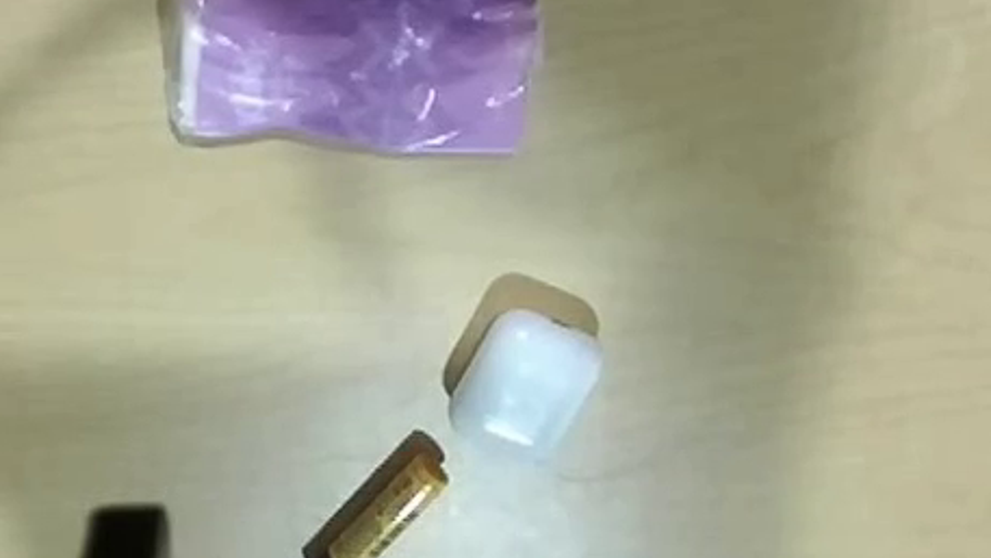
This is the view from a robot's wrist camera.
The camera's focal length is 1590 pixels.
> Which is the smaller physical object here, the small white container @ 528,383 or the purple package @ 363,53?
small white container
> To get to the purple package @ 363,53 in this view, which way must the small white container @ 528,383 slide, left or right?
left
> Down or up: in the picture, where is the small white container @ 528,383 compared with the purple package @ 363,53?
down
